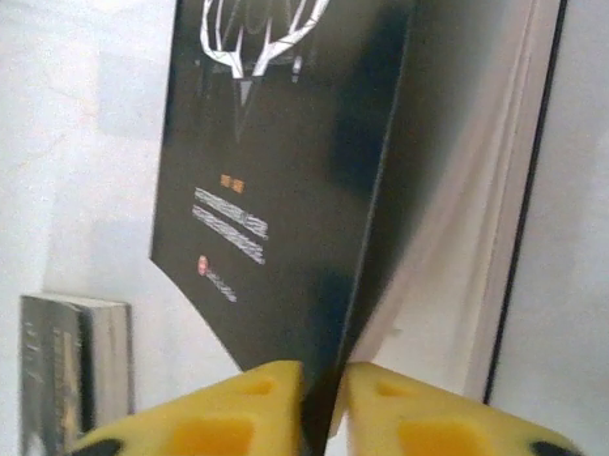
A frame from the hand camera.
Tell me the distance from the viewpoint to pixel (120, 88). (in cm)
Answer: 26.6 centimetres
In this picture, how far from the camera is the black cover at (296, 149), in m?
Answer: 0.112 metres
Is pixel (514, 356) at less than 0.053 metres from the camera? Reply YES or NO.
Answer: NO
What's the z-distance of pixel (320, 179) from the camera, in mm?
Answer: 102 millimetres
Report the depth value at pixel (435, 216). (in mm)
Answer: 123 millimetres
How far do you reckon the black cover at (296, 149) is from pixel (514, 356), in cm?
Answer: 6.6 centimetres
